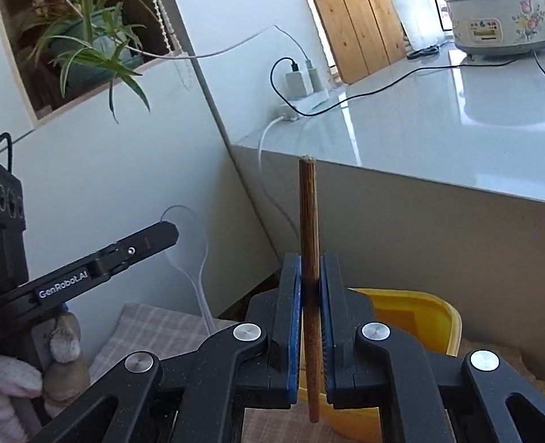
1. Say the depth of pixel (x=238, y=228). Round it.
about 28 inches
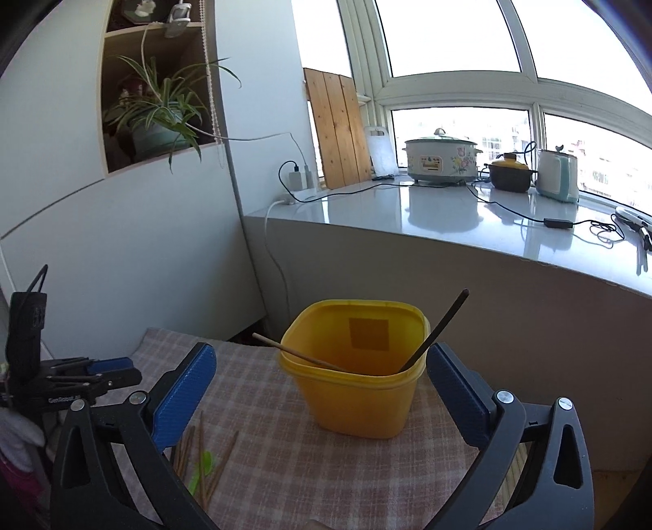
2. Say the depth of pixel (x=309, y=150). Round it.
about 28 inches
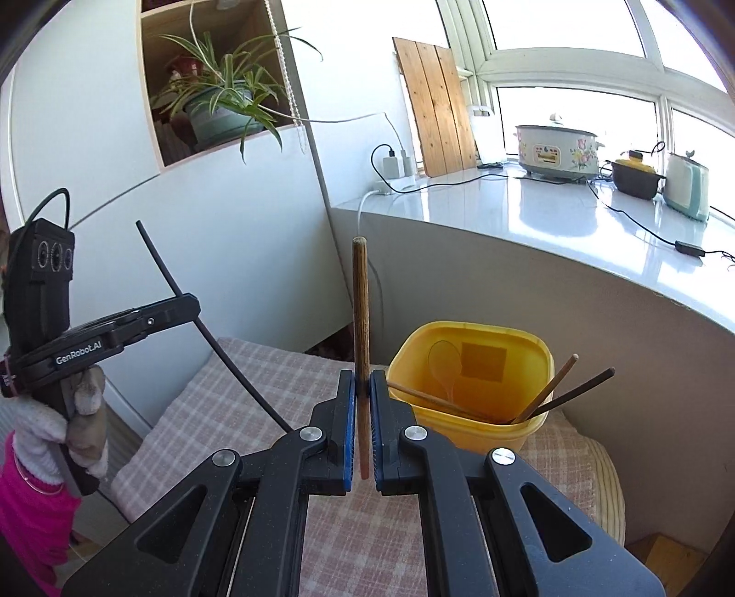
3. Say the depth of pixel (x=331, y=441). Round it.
about 3 inches
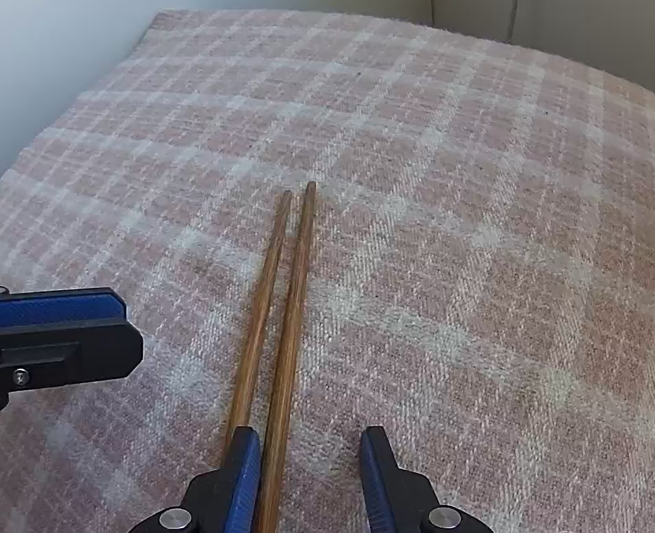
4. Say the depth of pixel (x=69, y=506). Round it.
about 5 inches
